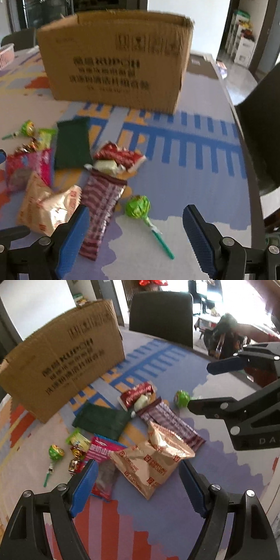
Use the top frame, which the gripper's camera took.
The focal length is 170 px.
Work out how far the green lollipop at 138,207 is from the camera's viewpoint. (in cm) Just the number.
15.4
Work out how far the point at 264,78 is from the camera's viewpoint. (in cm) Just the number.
55.4
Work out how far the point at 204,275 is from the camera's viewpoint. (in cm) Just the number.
12.4
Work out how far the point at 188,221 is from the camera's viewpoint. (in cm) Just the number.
9.6
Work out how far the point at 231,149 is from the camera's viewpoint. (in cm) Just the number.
24.2
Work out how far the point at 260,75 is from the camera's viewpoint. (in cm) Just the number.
257.2
